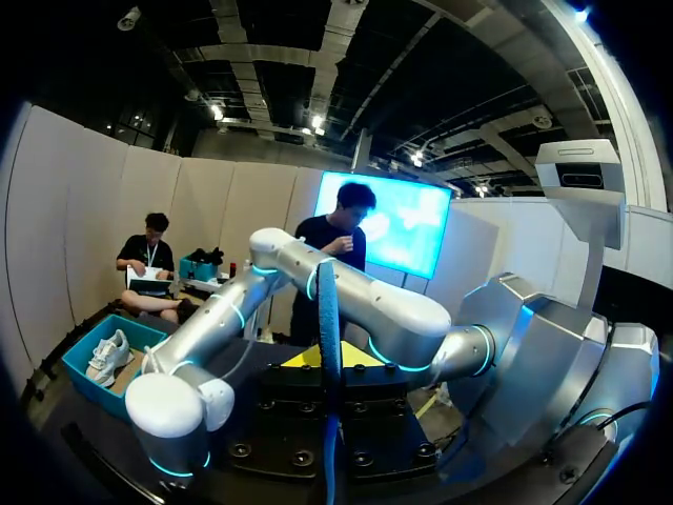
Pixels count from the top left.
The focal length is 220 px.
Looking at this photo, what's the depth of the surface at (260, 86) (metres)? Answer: ~3.766 metres
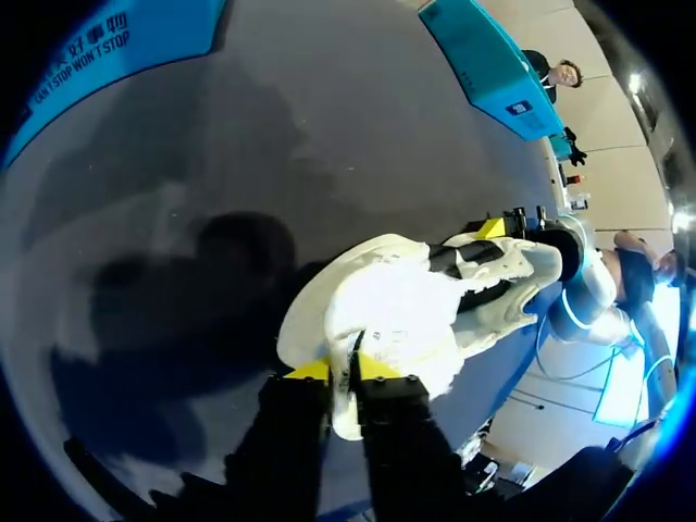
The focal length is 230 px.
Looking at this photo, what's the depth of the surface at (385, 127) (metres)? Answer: ~0.207 metres
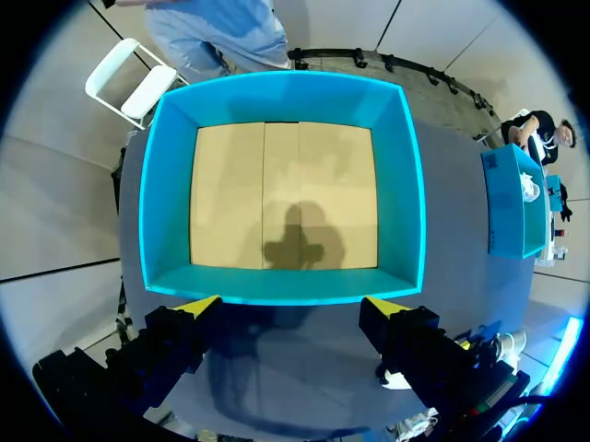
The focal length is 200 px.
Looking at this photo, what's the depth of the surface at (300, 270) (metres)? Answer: ~0.341 metres
